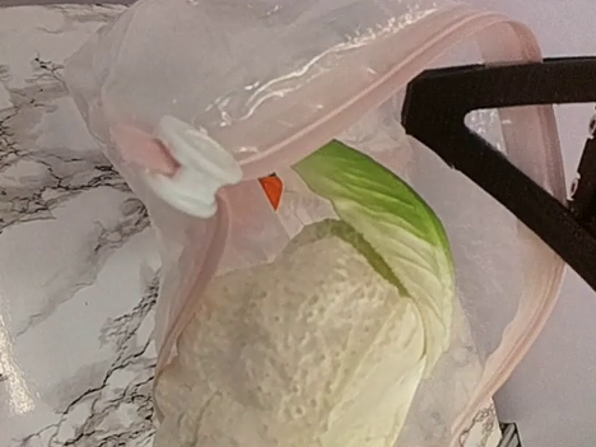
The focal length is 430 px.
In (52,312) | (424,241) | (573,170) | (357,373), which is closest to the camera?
(357,373)

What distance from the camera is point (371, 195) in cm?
10.5

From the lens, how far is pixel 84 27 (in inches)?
13.96

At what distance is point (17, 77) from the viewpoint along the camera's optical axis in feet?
0.967

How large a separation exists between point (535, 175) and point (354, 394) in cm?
7.5

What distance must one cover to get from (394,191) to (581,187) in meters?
0.057

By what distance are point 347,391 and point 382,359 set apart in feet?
0.038

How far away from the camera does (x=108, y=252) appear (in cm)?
30.2

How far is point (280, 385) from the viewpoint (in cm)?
7.6

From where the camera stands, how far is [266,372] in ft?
0.258

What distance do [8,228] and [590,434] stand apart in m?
0.791

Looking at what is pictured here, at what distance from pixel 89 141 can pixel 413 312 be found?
0.313 metres

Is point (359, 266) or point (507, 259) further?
point (507, 259)

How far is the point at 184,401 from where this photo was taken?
0.086 metres

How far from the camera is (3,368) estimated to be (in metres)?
0.223

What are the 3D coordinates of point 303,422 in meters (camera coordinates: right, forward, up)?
(0.001, 0.073, -0.036)

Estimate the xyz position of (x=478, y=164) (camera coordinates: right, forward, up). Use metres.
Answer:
(0.047, 0.105, 0.016)

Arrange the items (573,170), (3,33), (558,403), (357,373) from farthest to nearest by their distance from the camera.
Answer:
(558,403) > (573,170) > (3,33) > (357,373)

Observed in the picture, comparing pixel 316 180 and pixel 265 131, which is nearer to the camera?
pixel 265 131

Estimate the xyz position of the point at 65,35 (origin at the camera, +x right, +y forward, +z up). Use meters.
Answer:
(-0.213, 0.337, 0.182)

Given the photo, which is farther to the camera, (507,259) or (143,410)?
(507,259)

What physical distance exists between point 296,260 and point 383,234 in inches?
0.89

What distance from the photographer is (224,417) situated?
0.076m
